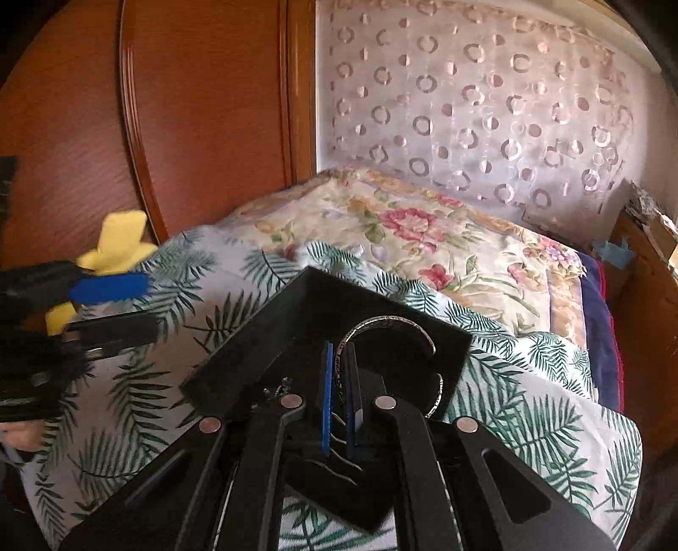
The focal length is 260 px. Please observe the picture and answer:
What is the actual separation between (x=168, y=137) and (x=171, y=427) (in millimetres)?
859

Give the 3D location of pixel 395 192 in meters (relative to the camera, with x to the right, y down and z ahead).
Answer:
(0.259, -0.420, 1.112)

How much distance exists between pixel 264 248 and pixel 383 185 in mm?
708

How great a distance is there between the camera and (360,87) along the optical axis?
4.980 ft

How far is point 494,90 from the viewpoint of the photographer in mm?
1063

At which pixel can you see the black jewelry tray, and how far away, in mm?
(250, 343), 161 mm

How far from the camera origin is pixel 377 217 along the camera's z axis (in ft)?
3.090

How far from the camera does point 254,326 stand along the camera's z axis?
160 mm

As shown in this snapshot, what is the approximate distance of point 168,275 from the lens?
277 millimetres

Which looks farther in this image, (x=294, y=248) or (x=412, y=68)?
(x=412, y=68)

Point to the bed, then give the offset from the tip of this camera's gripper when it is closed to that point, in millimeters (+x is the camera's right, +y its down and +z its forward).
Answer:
[203,305], offset (-137, -16, 111)

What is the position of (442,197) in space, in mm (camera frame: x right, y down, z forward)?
(487, -412, 1104)

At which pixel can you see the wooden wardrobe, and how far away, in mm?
[190,118], 646 mm

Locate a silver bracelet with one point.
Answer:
(388,324)

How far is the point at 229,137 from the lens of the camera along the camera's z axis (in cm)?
82.4

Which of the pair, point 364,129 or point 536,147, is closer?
point 536,147

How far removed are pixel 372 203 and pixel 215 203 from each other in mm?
633

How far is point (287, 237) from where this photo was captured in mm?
781

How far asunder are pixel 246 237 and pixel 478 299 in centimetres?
68.0

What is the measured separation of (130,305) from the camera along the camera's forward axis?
0.238 m

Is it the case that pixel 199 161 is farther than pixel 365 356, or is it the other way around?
pixel 199 161
